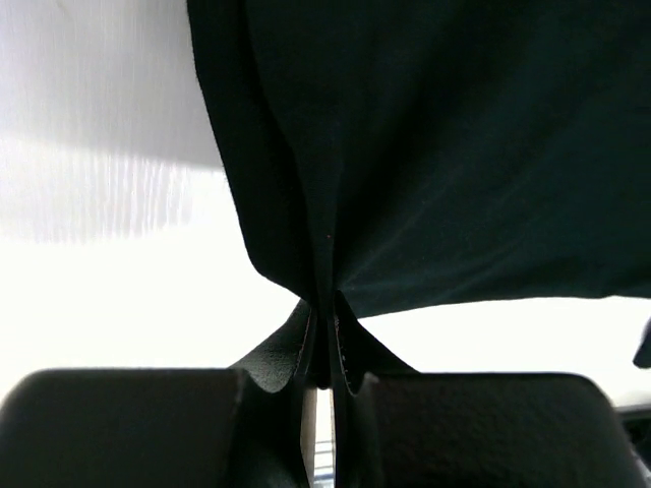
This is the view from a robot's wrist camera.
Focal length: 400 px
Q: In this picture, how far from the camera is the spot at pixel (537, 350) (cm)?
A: Approx. 34.0 centimetres
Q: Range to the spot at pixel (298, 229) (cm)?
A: Approx. 16.0 centimetres
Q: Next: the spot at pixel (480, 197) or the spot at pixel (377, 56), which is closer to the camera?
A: The spot at pixel (377, 56)
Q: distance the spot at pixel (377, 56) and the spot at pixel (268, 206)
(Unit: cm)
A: Approx. 6.9 centimetres
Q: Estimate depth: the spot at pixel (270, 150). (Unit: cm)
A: Approx. 15.3 centimetres
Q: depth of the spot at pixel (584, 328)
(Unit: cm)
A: Approx. 33.7 centimetres
